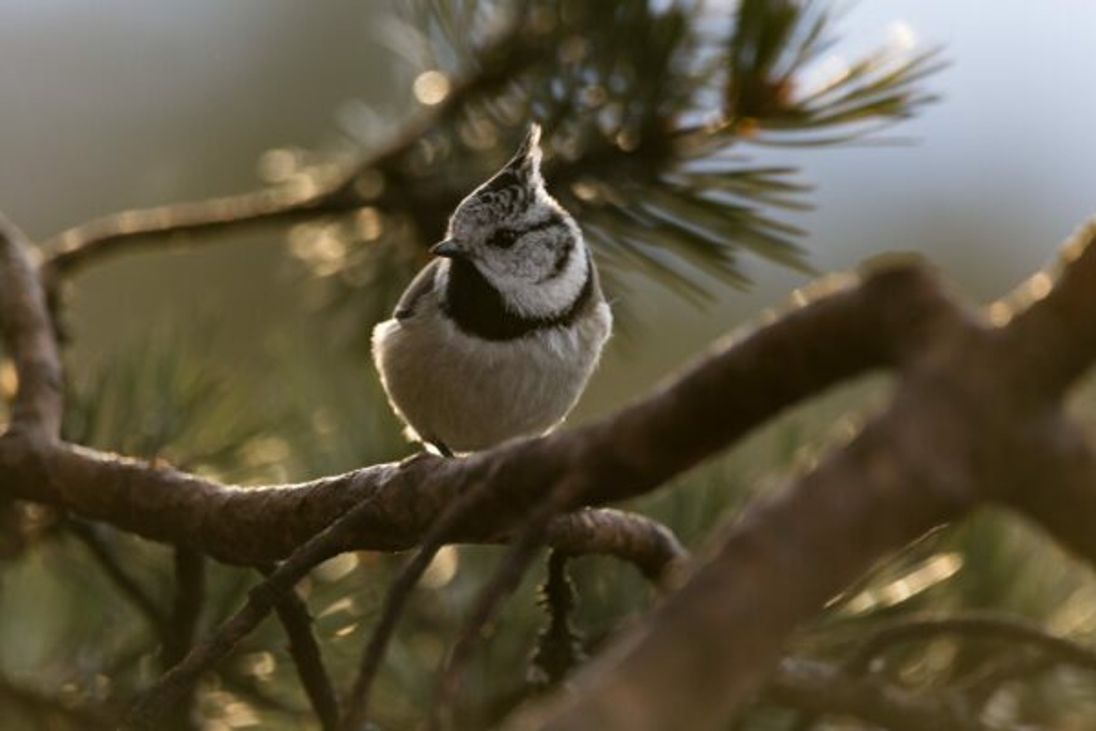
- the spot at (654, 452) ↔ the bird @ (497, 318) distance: 28.7 centimeters.
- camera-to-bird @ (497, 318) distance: 65.3 centimeters.
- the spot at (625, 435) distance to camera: 36.9 centimeters.
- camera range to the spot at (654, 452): 36.8 centimeters.
